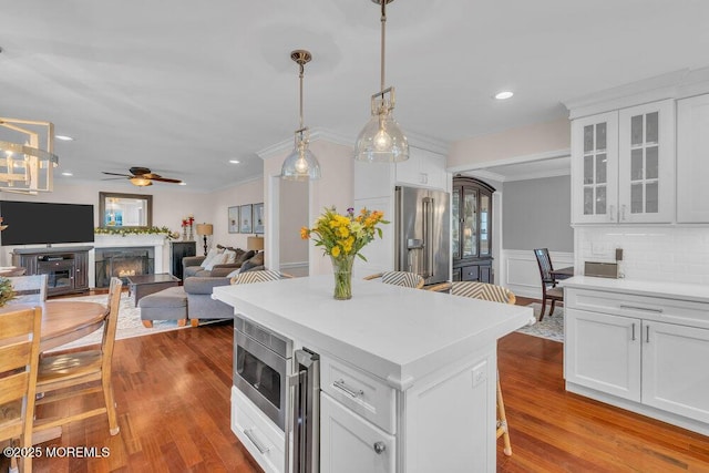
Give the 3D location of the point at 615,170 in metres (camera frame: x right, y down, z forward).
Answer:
(2.13, -0.54, 2.77)

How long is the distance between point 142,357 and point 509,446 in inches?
136

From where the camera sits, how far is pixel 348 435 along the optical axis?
4.05 ft

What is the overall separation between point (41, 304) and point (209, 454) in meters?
1.80

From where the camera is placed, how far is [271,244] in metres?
4.96

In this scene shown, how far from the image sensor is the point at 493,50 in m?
2.17

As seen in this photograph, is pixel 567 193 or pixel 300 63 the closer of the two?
pixel 300 63

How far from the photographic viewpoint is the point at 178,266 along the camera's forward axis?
29.2 ft

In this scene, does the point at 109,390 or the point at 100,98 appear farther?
the point at 100,98

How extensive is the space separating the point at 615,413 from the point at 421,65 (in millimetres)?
2845

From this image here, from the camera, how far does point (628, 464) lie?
1925 mm

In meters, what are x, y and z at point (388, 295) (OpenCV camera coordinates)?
(0.20, 0.35, 2.04)

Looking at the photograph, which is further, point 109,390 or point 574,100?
point 574,100

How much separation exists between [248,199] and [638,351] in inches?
286

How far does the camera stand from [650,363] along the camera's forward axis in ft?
7.65

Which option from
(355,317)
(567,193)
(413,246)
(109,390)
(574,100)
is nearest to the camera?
(355,317)

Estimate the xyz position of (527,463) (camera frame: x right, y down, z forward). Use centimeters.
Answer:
(99, 129, 194)

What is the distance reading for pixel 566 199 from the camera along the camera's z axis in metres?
6.04

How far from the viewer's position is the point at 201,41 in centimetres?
206

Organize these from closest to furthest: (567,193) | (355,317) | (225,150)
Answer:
1. (355,317)
2. (225,150)
3. (567,193)

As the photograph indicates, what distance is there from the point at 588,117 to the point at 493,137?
1171 mm

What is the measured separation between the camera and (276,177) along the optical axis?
4891 millimetres

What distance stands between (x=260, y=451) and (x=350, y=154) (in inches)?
130
